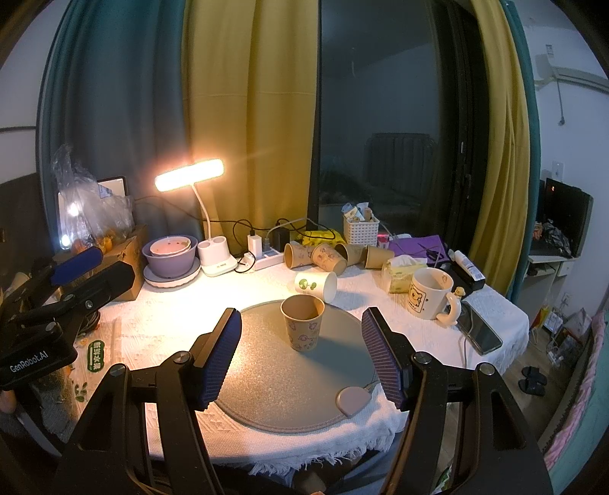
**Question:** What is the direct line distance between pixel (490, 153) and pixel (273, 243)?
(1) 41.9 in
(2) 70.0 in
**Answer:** 1

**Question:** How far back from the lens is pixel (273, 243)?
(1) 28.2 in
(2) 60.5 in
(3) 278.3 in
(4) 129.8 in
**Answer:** 1

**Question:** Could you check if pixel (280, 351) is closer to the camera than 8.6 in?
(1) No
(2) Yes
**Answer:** 1

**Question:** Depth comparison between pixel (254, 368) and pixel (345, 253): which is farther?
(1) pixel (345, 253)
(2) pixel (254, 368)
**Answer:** 1

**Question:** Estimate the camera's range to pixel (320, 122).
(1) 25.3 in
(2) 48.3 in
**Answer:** 1

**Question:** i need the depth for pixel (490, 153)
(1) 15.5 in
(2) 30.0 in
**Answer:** 2

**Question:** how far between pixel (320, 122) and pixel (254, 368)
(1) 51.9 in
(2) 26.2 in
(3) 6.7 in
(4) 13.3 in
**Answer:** 2

